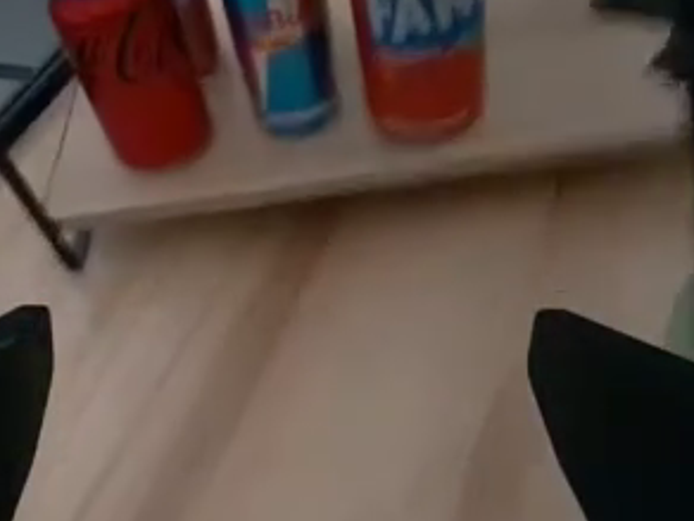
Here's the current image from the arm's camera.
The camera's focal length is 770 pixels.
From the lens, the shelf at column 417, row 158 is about 42.6 cm away.
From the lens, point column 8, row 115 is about 56.3 cm away.
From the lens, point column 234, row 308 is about 43.3 cm away.
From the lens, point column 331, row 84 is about 43.9 cm away.
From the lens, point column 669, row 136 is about 42.0 cm away.
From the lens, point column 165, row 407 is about 39.3 cm away.
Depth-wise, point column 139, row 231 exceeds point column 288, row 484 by 12.2 cm.
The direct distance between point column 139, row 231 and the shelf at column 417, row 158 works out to 18.4 cm.
